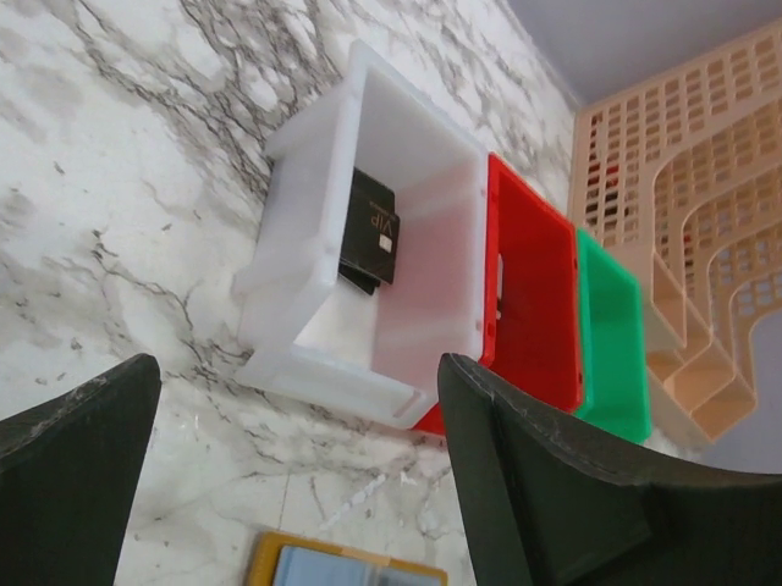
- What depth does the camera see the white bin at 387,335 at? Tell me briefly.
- It's 34.4 cm away.
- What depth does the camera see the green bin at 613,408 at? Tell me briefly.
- It's 45.3 cm away.
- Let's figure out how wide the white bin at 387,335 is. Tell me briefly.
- The white bin at 387,335: about 12.9 cm.
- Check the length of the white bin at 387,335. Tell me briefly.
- Maybe 18.6 cm.
